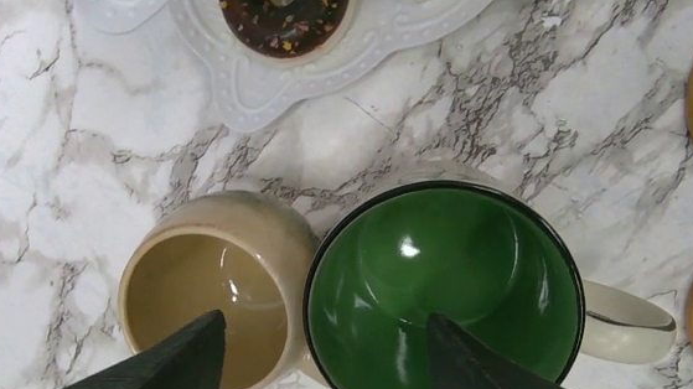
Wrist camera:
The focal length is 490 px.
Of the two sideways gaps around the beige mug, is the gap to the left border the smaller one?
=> yes
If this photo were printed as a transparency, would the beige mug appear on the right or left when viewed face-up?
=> left
